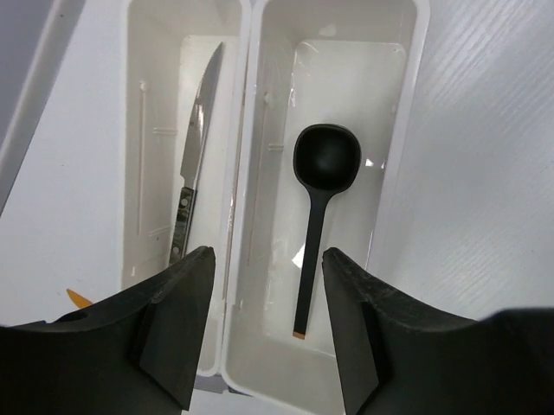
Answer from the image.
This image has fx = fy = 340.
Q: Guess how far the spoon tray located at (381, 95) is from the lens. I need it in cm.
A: Roughly 23.5 centimetres from the viewpoint.
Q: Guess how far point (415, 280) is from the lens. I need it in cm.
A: Roughly 25.0 centimetres from the viewpoint.
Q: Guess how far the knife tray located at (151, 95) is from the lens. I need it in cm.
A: Roughly 26.0 centimetres from the viewpoint.
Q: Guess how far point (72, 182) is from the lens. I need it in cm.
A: Roughly 35.0 centimetres from the viewpoint.
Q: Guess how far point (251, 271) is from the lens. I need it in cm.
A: Roughly 25.4 centimetres from the viewpoint.
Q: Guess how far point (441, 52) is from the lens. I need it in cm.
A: Roughly 22.0 centimetres from the viewpoint.
